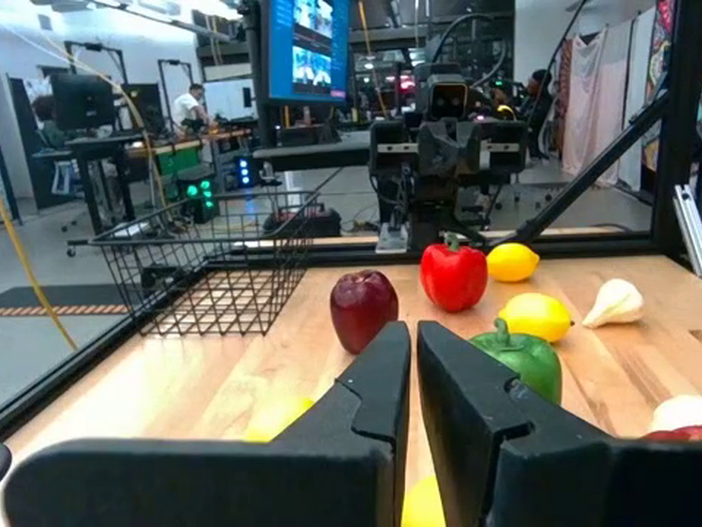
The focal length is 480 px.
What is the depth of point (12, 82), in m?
5.036
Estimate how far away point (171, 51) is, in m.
5.075
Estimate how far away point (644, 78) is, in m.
4.008
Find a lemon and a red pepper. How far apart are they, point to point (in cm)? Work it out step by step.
Lemon: pixel (536, 315), depth ≈ 47.2 cm
Red pepper: pixel (455, 278), depth ≈ 54.7 cm
Difference across the image ≈ 7.6 cm
Depth difference = 54.7 - 47.2 = 7.5 cm
Straight-line distance = √(difference across the image² + depth difference²) = √(7.6² + 7.5²) = 10.7 cm
